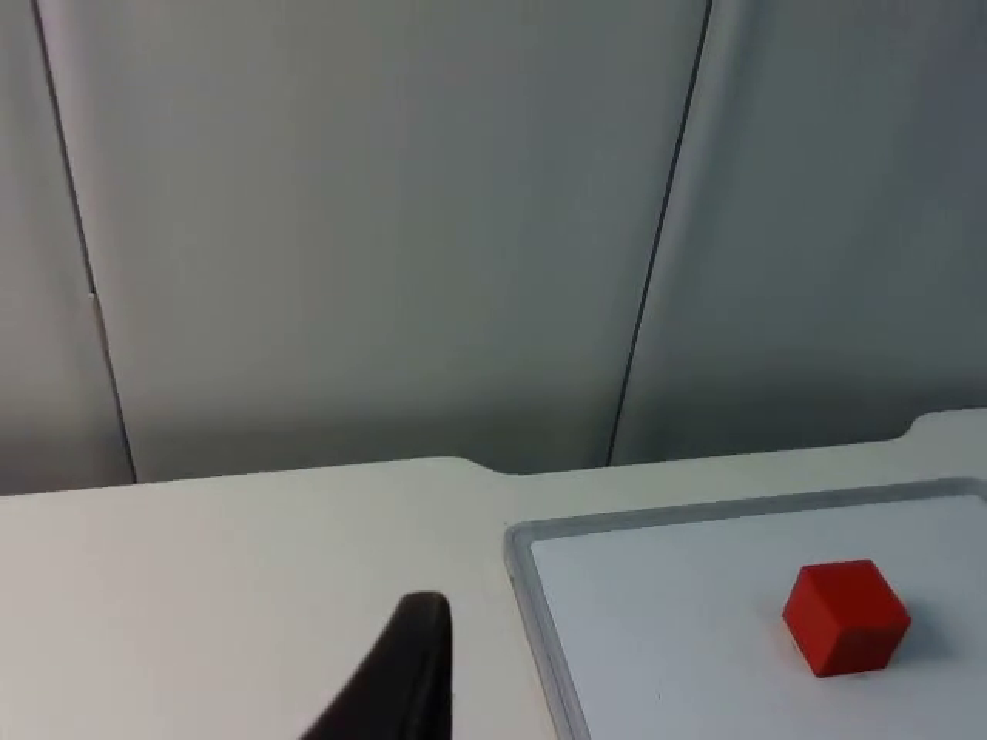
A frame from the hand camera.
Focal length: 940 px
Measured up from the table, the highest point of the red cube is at 5.8 centimeters.
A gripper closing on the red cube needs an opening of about 7.3 centimeters.
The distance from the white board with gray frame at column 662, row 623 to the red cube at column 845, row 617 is 11.4 centimeters.
